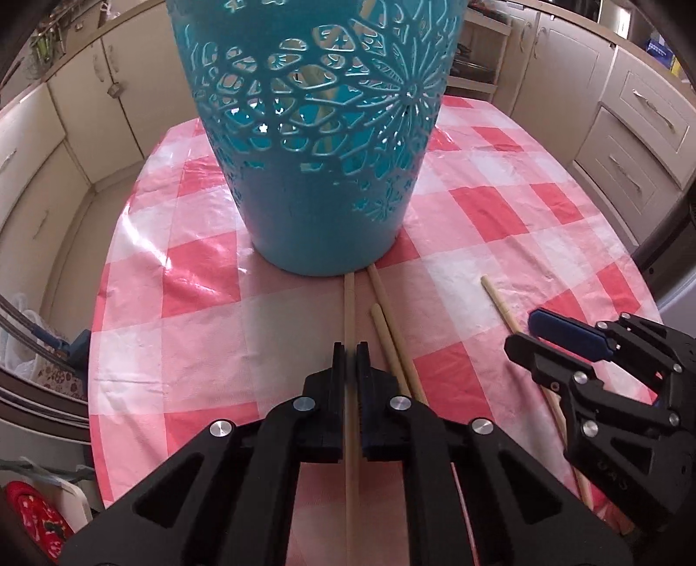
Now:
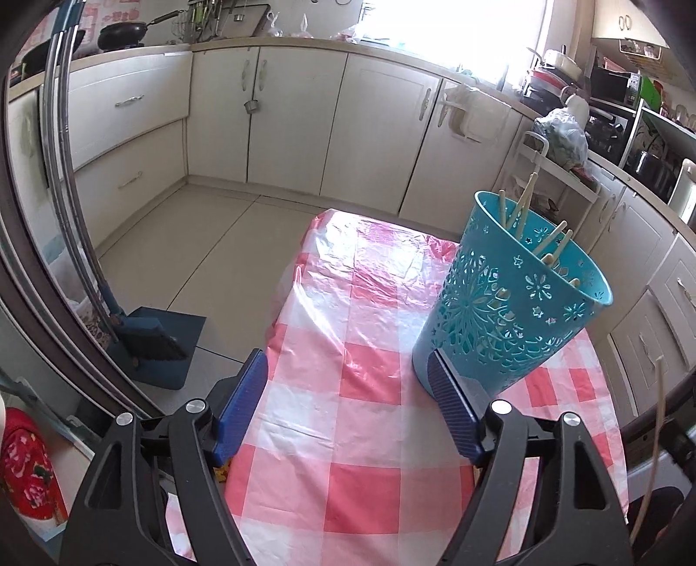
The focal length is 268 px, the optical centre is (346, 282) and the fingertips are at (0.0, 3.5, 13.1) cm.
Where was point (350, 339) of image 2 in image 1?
[173, 242]
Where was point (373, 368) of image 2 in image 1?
[200, 265]
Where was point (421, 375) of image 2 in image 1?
[261, 247]
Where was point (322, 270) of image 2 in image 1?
[149, 187]
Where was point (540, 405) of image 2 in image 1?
[500, 237]
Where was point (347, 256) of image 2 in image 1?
[178, 159]
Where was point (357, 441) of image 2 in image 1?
[188, 374]
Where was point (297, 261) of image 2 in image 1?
[131, 195]
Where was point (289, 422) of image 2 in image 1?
[119, 373]
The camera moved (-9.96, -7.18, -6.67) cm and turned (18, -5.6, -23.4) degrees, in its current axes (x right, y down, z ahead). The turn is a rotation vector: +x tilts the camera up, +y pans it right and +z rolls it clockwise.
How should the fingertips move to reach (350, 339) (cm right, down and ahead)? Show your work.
Same point in image 1: (173, 242)
Lens distortion: too large to triangulate
Depth by eye: about 24.4 cm
Right of the camera = (x - centre x) * depth / focal length = (350 - 346) * 24.4 / 268 = 0.4 cm
Down from the camera = (y - centre y) * depth / focal length = (339 - 282) * 24.4 / 268 = 5.2 cm
Offset = (right, down, depth) - fingertips = (0.4, 5.2, 24.4) - (0.0, 3.5, 13.1) = (0.4, 1.7, 11.3) cm
Between the fingers? no
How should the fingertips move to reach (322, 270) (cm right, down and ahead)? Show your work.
Same point in image 1: (149, 187)
Lens distortion: too large to triangulate
Depth by eye: about 30.1 cm
Right of the camera = (x - centre x) * depth / focal length = (322 - 346) * 30.1 / 268 = -2.7 cm
Down from the camera = (y - centre y) * depth / focal length = (270 - 282) * 30.1 / 268 = -1.3 cm
Offset = (right, down, depth) - fingertips = (-2.7, -1.3, 30.1) - (0.0, 3.5, 13.1) = (-2.7, -4.8, 17.0) cm
Between the fingers? no
